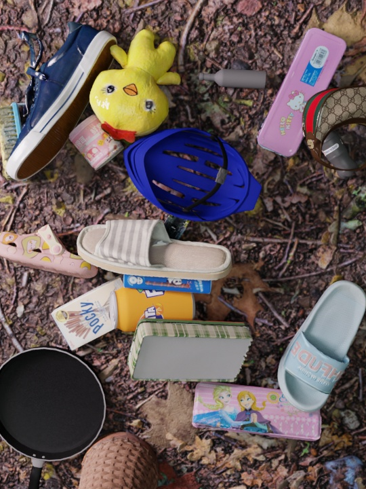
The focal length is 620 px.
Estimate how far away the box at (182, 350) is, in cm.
108.9
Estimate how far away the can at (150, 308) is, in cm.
109.9
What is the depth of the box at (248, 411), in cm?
115.5
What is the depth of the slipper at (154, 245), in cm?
106.7
